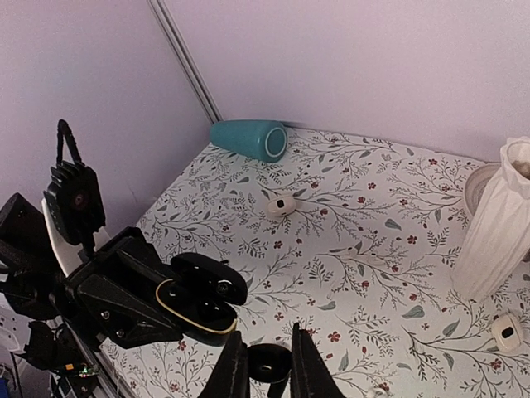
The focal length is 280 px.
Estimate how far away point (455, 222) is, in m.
0.41
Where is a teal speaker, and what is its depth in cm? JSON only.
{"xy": [249, 139], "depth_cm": 62.3}
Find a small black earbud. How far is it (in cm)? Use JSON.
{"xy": [270, 368], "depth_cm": 6.9}
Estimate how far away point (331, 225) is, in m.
0.49
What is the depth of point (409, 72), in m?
0.44
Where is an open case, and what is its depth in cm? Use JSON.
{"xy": [197, 300], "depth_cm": 15.4}
